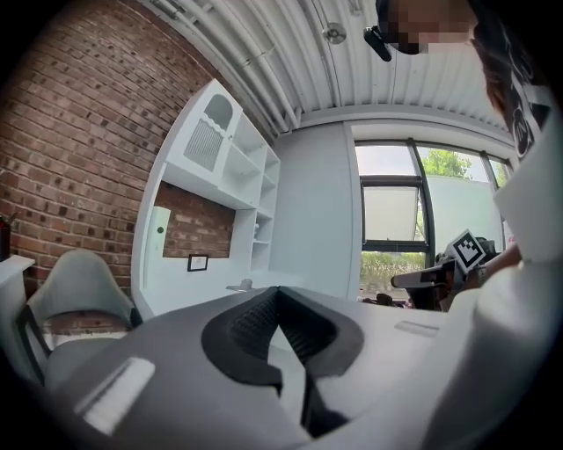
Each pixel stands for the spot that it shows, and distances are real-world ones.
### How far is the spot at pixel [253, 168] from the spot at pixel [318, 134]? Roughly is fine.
1.3m.

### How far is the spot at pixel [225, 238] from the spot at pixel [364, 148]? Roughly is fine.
2.1m.

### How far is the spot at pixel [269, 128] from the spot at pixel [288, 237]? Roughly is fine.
1.6m.

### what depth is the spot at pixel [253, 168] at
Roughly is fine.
1.0m.

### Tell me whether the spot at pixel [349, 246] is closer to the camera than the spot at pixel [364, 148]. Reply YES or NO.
YES.

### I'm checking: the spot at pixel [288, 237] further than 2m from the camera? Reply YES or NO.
NO.

